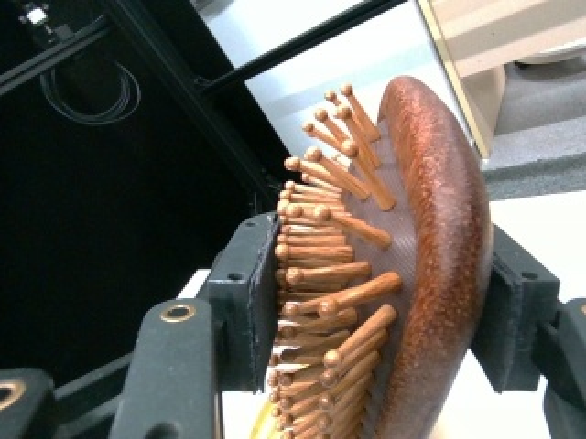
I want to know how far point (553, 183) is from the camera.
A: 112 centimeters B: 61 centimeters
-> A: 112 centimeters
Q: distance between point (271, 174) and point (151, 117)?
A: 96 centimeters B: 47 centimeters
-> B: 47 centimeters
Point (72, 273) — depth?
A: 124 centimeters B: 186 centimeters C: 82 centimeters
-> A: 124 centimeters
